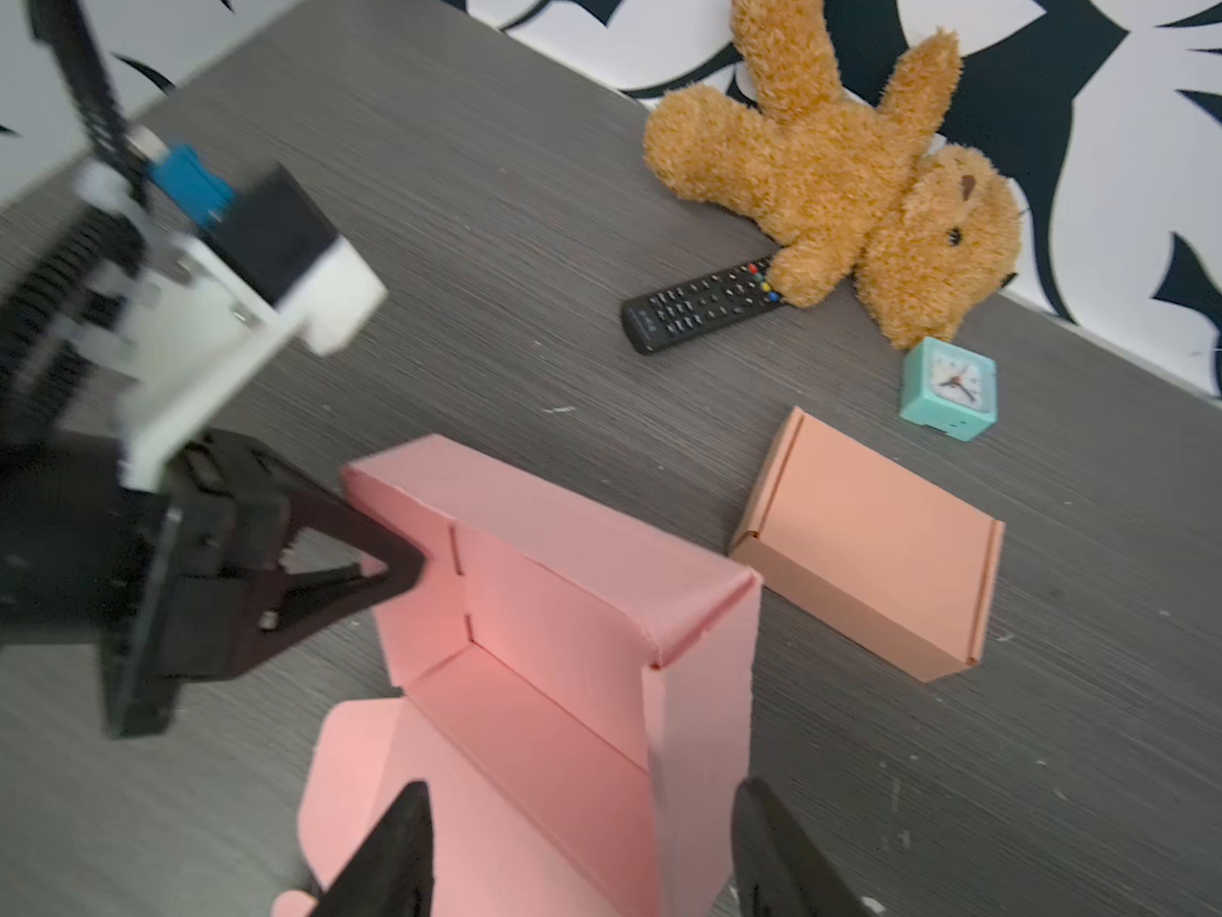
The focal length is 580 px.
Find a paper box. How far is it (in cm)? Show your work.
Location: (860, 540)
Opposite edges: (755, 486), (987, 615)
Size in pixels = √((987 − 755)² + (615 − 486)²) = 265 px
Actual size ≈ 16.0 cm
Distance from the camera = focal length × actual size ÷ size in pixels = 580 × 16.0 ÷ 265 = 35.0 cm
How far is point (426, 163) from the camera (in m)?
0.51
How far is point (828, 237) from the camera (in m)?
0.47
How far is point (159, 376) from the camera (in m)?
0.17
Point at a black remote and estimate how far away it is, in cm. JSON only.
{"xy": [692, 308], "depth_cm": 45.3}
